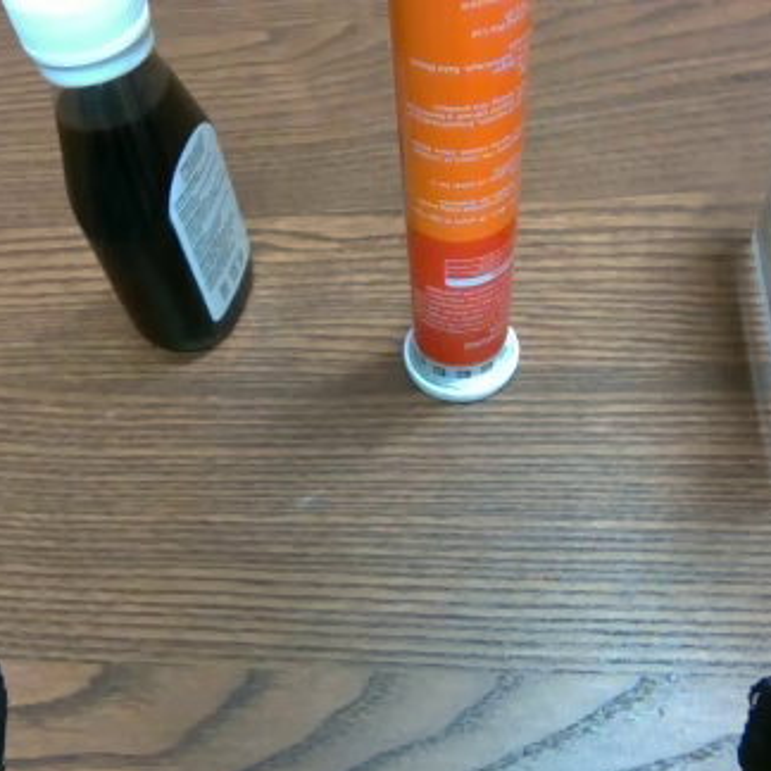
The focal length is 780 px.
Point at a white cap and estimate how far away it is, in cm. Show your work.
Location: (53, 36)
Opposite edges: (22, 42), (151, 42)
Apparent size = 151 - 22 = 129 px
Real size: about 2.8 cm
Distance from the camera = focal length * real size / apparent size = 780 * 2.8 / 129 = 16.9 cm
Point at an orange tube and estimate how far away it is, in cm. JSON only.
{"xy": [460, 39], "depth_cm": 13.7}
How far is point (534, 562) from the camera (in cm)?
20.1
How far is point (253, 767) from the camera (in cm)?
18.1
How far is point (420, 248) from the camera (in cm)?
18.8
